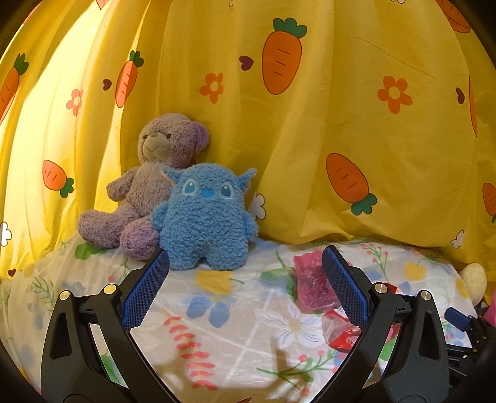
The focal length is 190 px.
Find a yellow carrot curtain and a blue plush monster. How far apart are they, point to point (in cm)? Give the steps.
Yellow carrot curtain: at (341, 108), depth ≈ 31.7 cm
Blue plush monster: at (205, 220), depth ≈ 31.0 cm
Offset in the image plane ≈ 34.1 cm
Depth offset = 31.7 − 31.0 = 0.7 cm
Total distance = √(offset in the image plane² + depth offset²) = √(34.1² + 0.7²) = 34.1 cm
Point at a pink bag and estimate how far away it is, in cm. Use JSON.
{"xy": [312, 287], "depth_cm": 23.8}
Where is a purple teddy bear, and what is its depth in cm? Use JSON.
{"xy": [149, 183], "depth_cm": 40.6}
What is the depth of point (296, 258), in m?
0.28
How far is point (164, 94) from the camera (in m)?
0.43
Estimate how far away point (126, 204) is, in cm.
41.6
